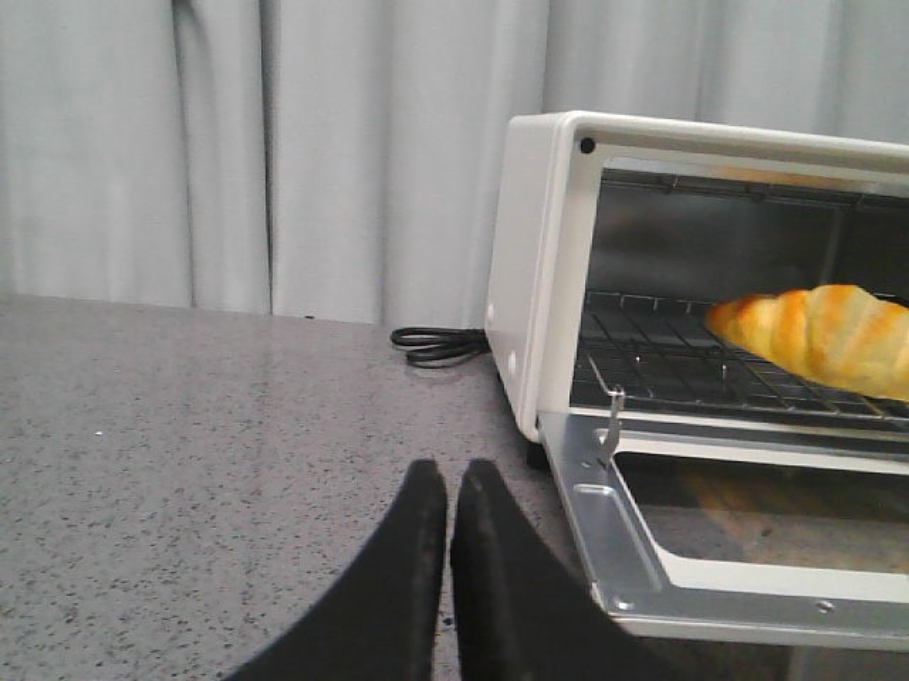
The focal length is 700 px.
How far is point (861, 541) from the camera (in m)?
0.37
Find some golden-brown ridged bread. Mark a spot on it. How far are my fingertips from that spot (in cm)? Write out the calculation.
Where the fingertips would meet: at (452, 511), depth ≈ 11.6 cm
Golden-brown ridged bread: at (831, 334), depth ≈ 36.1 cm
Forward = object depth − fingertip depth = 36.1 − 11.6 = 24.5 cm
Right of the fingertips ≈ 19.3 cm
Down from the fingertips ≈ -2.2 cm
Distance = √(forward² + right² + down²) = √(24.5² + 19.3² + (-2.2)²) = 31.3 cm
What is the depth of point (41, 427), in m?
0.41
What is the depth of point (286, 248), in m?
0.65
